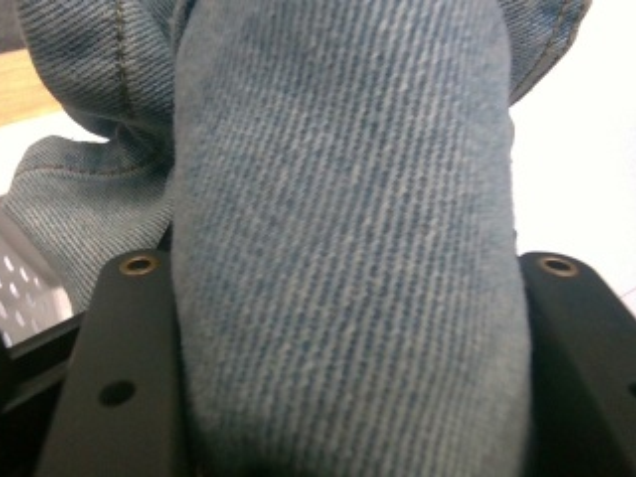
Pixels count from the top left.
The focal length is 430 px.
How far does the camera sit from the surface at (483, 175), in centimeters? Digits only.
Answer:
6.7
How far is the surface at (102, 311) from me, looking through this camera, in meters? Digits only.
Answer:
0.070
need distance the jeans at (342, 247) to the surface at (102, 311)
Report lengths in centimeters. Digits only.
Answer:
4.3
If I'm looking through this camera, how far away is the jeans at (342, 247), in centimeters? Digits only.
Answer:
5.9
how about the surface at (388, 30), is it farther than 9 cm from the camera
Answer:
no
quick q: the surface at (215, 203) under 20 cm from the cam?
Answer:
yes
